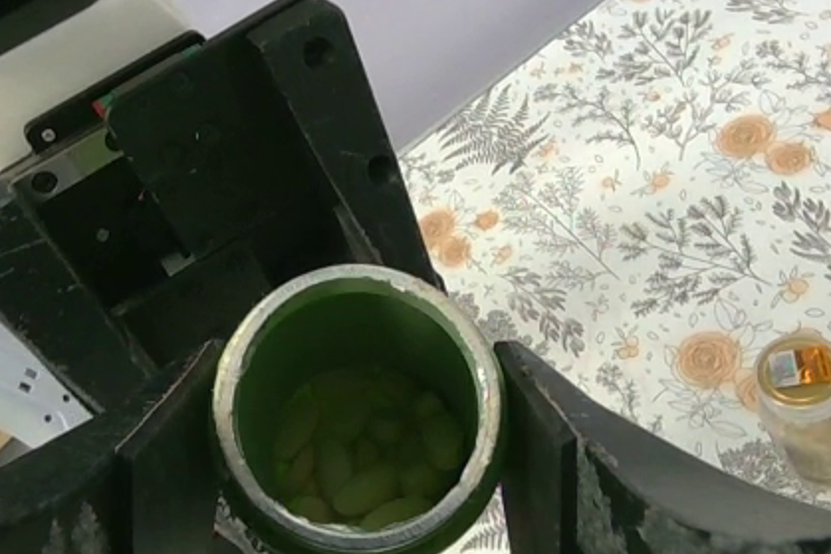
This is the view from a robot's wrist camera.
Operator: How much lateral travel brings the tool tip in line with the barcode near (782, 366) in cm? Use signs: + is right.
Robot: 20.0
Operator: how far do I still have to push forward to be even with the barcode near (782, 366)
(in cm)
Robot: 11.5
